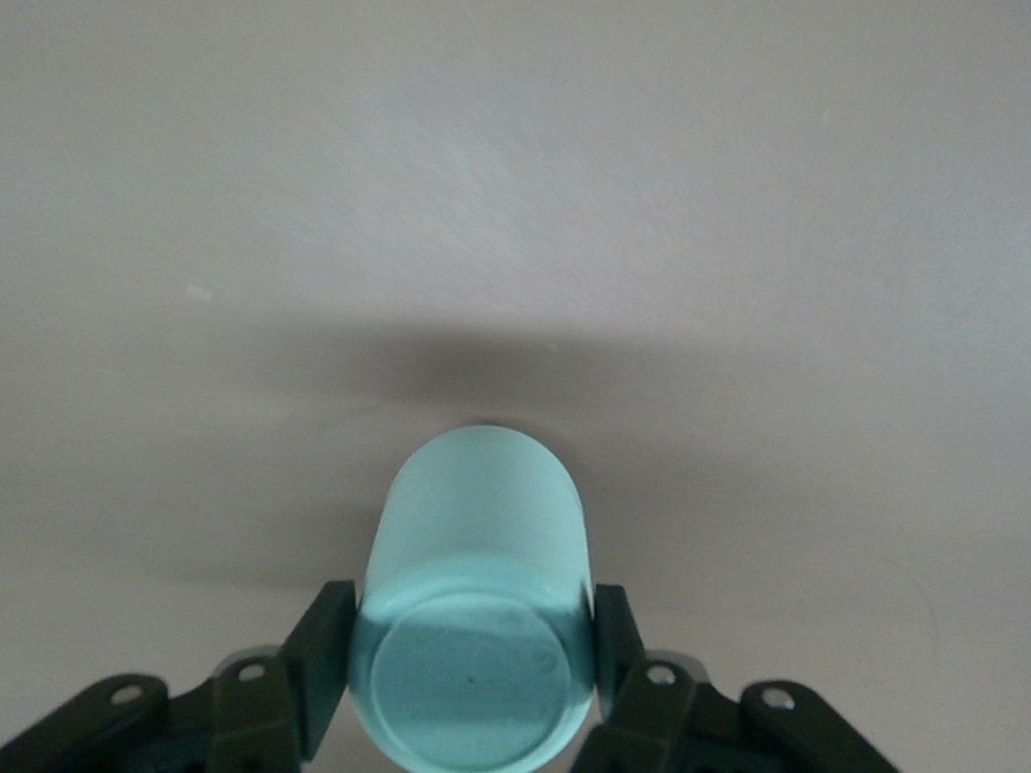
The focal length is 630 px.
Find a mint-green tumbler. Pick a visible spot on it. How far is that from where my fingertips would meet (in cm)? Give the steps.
Where the fingertips would meet: at (478, 615), depth: about 16.4 cm
Mint-green tumbler: at (474, 643), depth: about 12.7 cm
Forward = object depth - fingertip depth = 12.7 - 16.4 = -3.7 cm
Right of the fingertips: about 0.2 cm
Down from the fingertips: about -0.8 cm
Straight-line distance = sqrt(forward^2 + right^2 + down^2) = sqrt((-3.7)^2 + 0.2^2 + (-0.8)^2) = 3.8 cm
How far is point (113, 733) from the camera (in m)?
0.10
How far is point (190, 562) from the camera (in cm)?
25.9
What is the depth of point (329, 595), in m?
0.15
